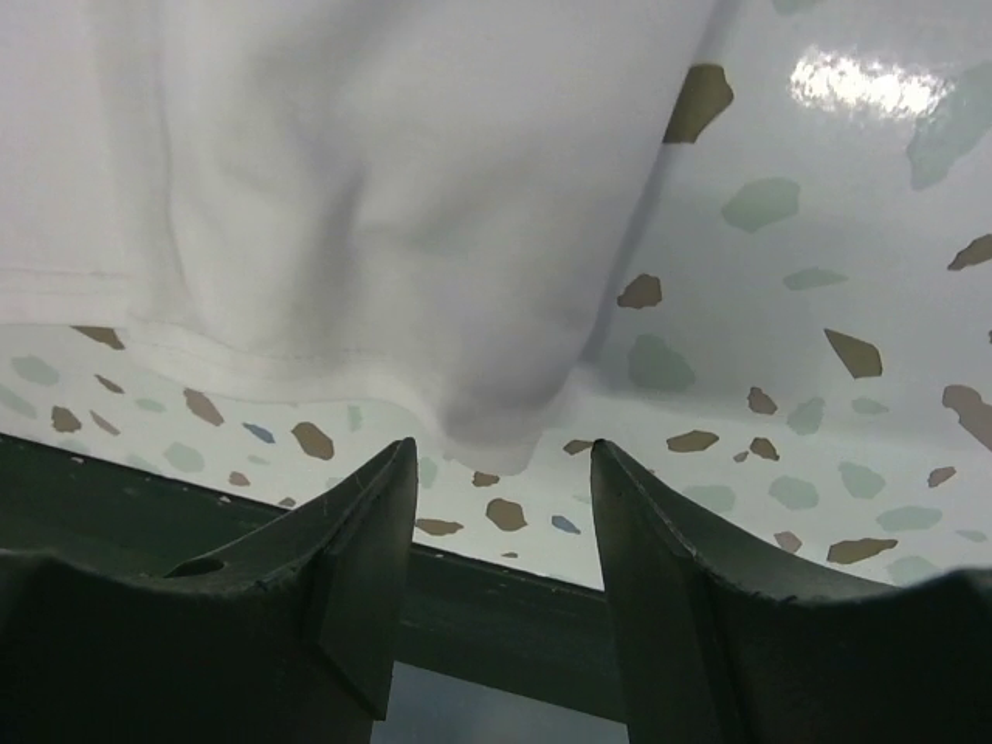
Looking through the camera, the white t-shirt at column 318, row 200 is about 129 millimetres away.
Relative to my fingers, the white t-shirt is on my left.
